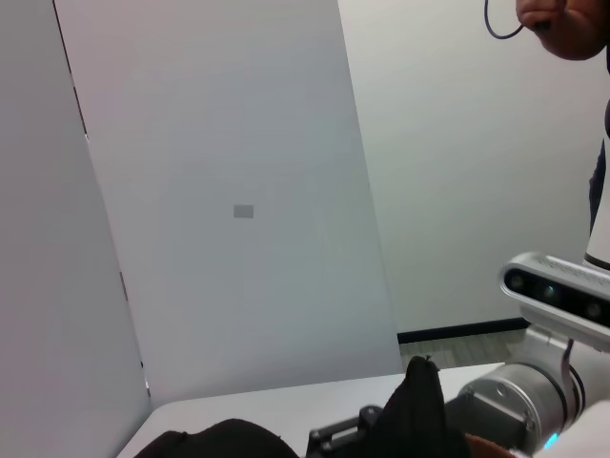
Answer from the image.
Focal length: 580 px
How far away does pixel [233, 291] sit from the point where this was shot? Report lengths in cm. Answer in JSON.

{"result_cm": 89.1}

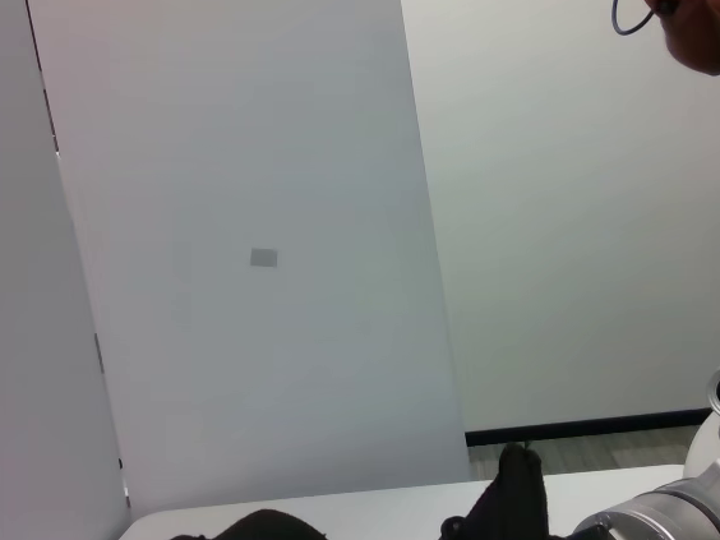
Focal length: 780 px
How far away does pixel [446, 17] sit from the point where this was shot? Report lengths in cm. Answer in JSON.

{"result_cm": 218.5}

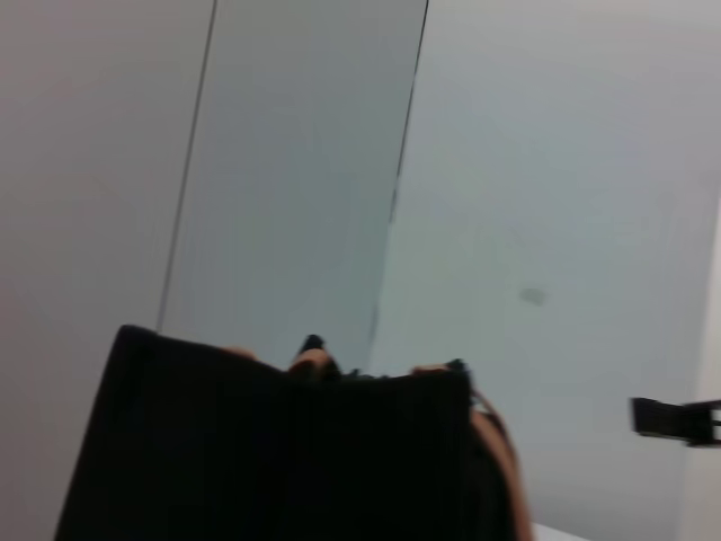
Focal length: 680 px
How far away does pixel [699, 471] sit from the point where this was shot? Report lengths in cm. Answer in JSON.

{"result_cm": 82.2}

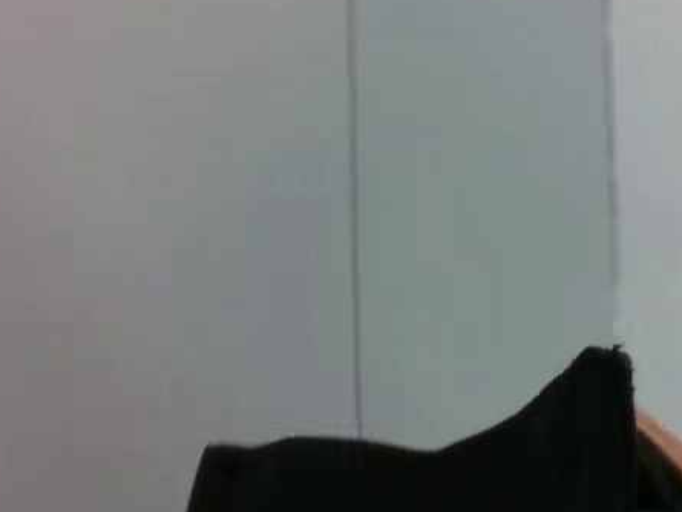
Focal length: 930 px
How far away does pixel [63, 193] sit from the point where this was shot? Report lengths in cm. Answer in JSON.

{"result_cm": 51.7}

